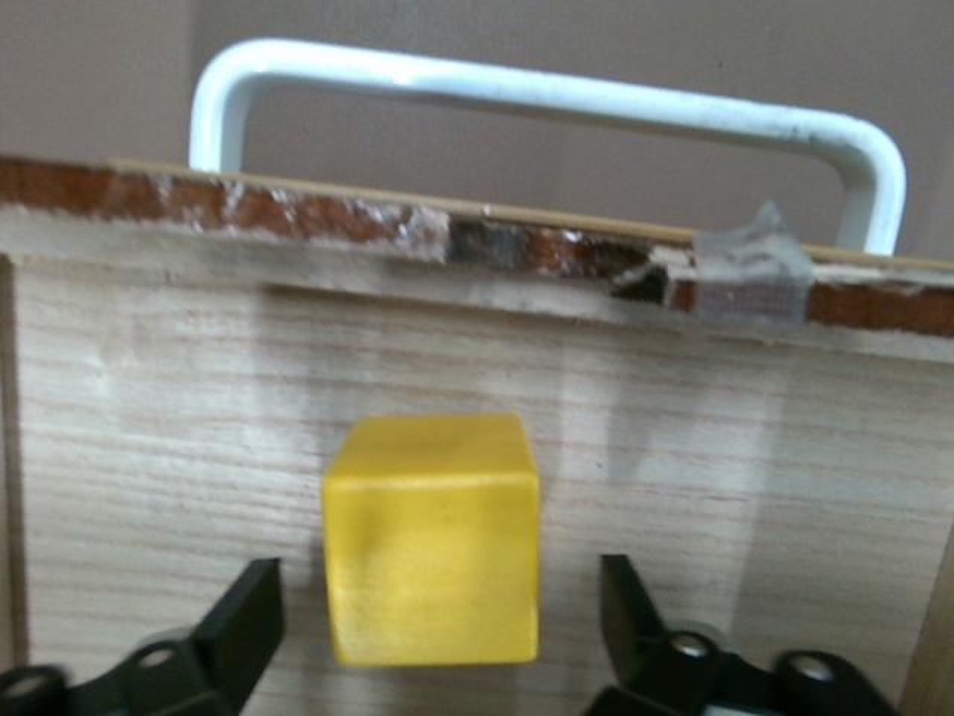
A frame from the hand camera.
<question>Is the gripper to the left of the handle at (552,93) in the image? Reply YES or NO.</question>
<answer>YES</answer>
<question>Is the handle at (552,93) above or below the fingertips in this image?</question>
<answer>The handle at (552,93) appears above the fingertips in the image.</answer>
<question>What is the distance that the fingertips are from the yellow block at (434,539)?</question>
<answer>37 millimeters away.</answer>
